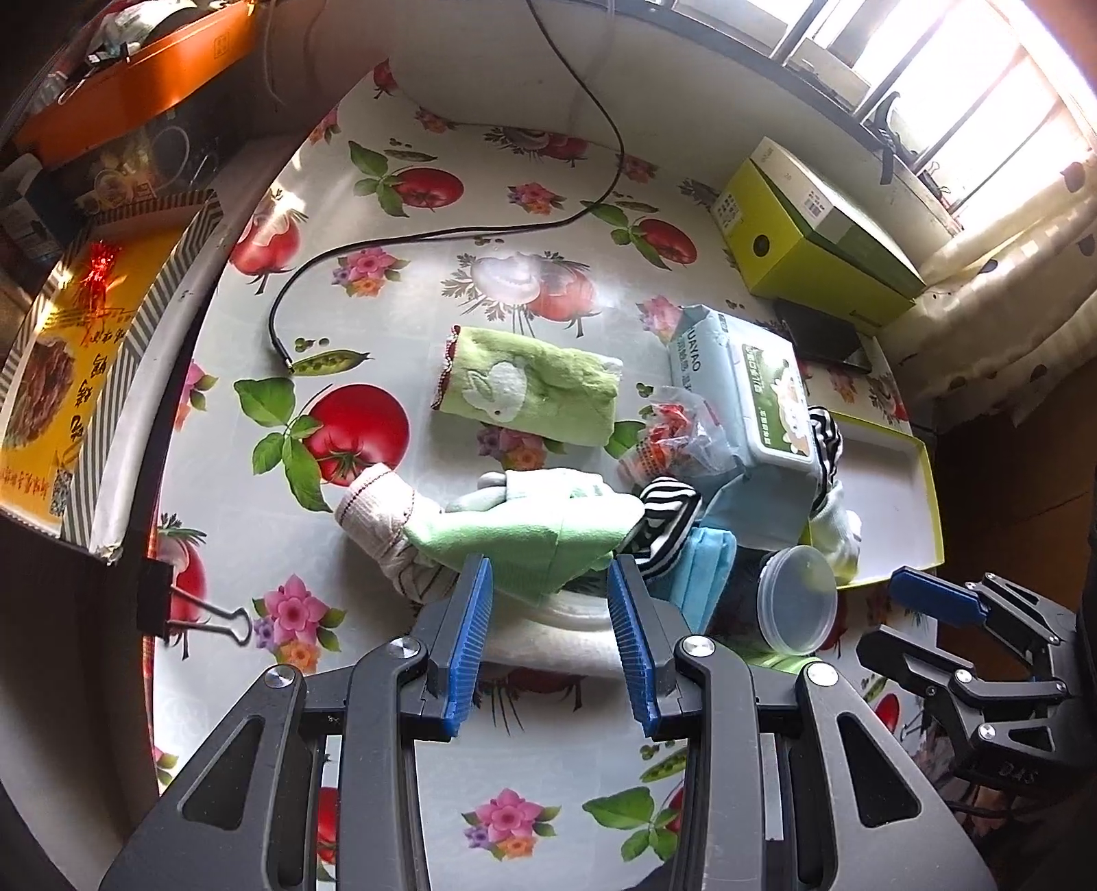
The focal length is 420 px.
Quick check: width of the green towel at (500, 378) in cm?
5.6 centimeters
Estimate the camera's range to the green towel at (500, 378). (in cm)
24.1 centimeters
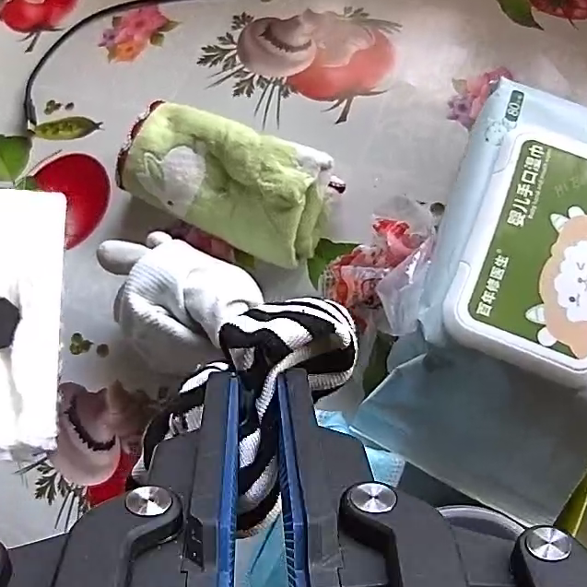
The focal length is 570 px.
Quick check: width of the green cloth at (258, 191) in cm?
5.6 centimeters
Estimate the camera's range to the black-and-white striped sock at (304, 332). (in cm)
12.4 centimeters
